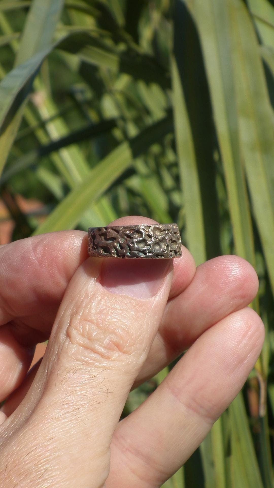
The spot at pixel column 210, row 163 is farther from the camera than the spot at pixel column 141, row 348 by 2.8 cm.
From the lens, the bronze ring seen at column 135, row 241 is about 14.5 cm away.
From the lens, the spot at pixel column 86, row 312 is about 15.0 cm away.
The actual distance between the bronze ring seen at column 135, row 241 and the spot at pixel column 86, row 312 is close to 2.1 cm.
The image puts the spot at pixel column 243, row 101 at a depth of 17.2 cm.
